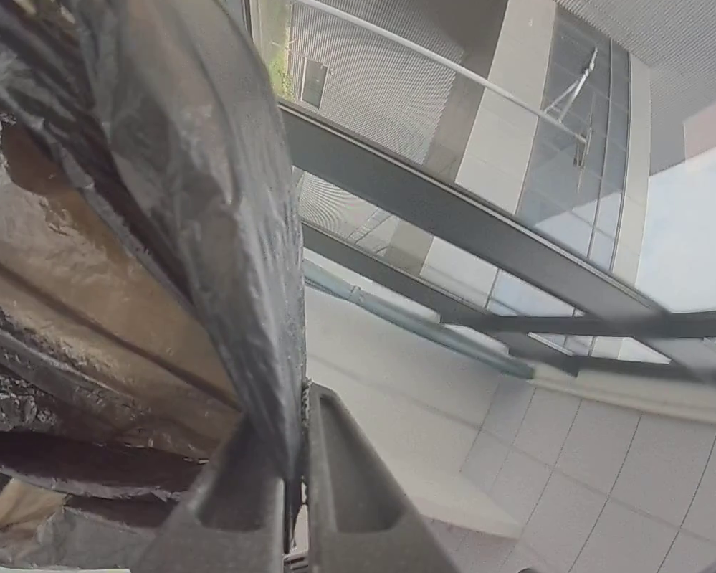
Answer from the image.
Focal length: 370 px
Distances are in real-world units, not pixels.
Input: Measure the straight-line distance from the point at (585, 460) to the point at (535, 396).
Output: 0.90 metres
Input: Any idea how far the point at (439, 367) is from the point at (365, 175)?
Output: 2.91 metres
Input: Estimate the distance that separates the point at (385, 39) and the point at (566, 441).
Output: 3.23 metres
